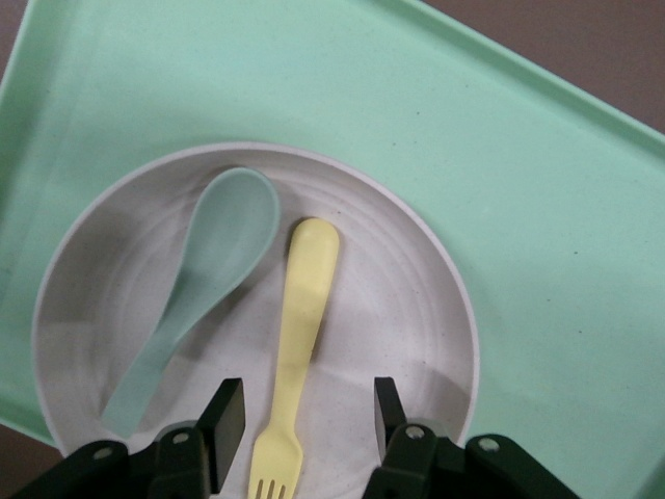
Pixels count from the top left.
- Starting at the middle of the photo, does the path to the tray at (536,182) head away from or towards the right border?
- Towards.
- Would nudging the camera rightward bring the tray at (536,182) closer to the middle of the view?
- Yes.
